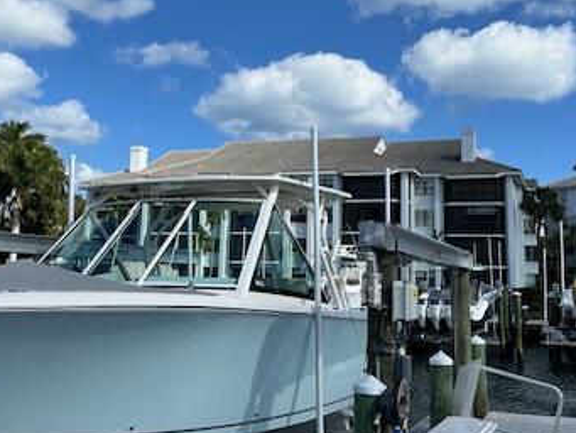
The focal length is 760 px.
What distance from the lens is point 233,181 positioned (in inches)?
314

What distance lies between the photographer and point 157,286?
7448 millimetres

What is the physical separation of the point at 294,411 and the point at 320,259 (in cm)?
161

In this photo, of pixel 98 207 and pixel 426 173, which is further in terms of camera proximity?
pixel 426 173

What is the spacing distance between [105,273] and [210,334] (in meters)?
1.97

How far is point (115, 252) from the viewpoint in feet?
26.3

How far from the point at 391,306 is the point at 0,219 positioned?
118 ft

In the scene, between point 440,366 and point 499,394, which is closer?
point 440,366

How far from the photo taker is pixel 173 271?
25.8 feet

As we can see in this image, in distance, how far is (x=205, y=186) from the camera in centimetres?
797

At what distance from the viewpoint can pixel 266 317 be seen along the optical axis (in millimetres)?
6990

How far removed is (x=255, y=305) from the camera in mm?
6763

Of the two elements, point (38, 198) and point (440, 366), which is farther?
point (38, 198)

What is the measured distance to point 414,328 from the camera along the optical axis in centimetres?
3188

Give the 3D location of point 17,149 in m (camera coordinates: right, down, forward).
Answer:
(-13.13, -3.27, 36.96)

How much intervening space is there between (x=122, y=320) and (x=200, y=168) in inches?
1572

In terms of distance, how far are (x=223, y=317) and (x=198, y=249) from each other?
1689 millimetres

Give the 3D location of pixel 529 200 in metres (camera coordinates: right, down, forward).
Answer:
(15.72, -1.06, 49.01)

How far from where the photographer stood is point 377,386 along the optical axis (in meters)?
6.43

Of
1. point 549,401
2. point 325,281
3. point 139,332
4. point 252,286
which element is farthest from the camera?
point 549,401

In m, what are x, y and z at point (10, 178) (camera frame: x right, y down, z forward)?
(-13.35, -1.86, 36.78)

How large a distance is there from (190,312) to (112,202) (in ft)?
8.81

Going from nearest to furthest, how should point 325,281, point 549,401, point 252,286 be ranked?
point 252,286
point 325,281
point 549,401
